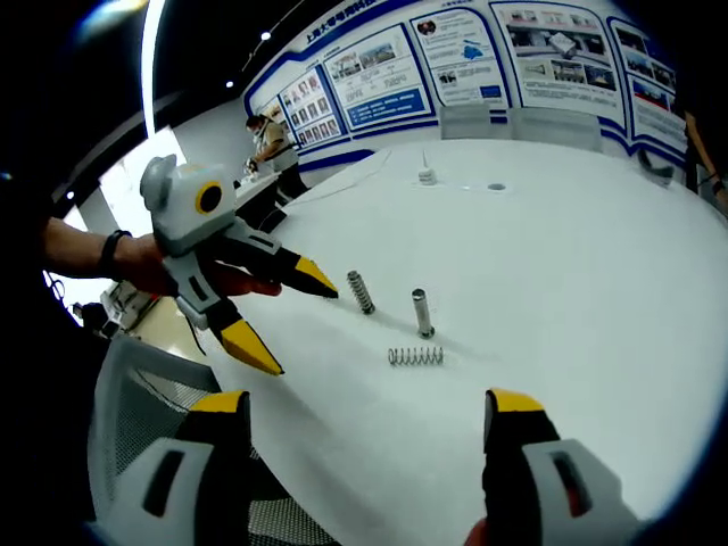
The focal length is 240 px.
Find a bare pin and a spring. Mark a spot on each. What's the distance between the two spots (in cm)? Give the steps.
Bare pin: pixel (422, 312), depth ≈ 21.1 cm
Spring: pixel (415, 355), depth ≈ 22.0 cm
Difference in the image plane ≈ 4.4 cm
Depth difference = 22.0 − 21.1 = 0.9 cm
Total distance = √(difference in the image plane² + depth difference²) = √(4.4² + 0.9²) = 4.5 cm
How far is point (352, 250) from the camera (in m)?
0.41
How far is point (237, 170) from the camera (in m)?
3.74
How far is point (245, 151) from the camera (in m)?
3.74
